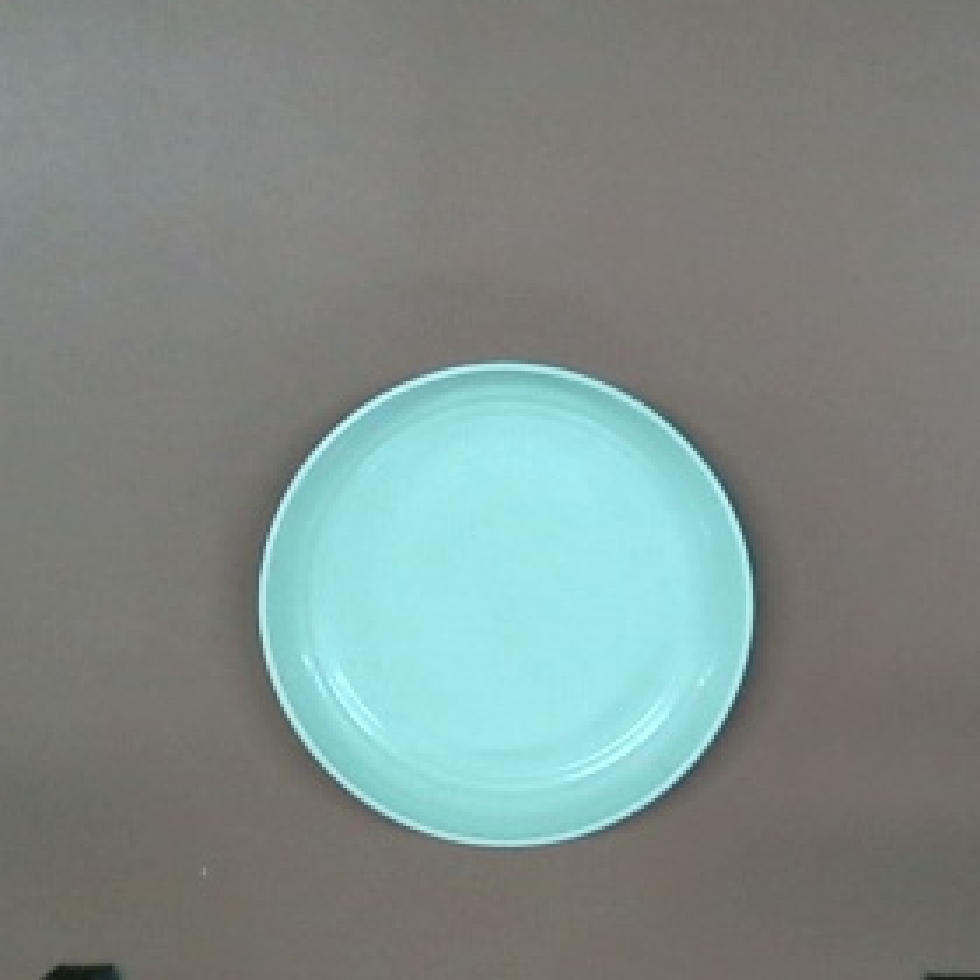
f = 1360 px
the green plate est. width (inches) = 8
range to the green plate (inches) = 22
